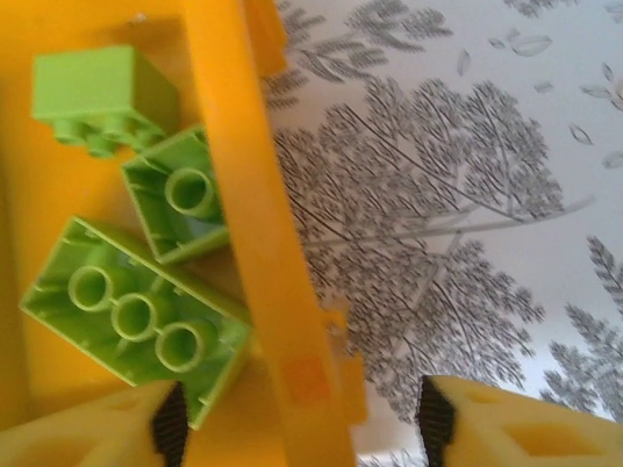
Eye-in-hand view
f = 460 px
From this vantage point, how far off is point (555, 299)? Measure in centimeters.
About 13.6 centimetres.

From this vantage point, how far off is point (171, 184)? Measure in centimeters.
About 13.0 centimetres.

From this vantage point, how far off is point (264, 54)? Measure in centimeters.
About 13.8 centimetres.

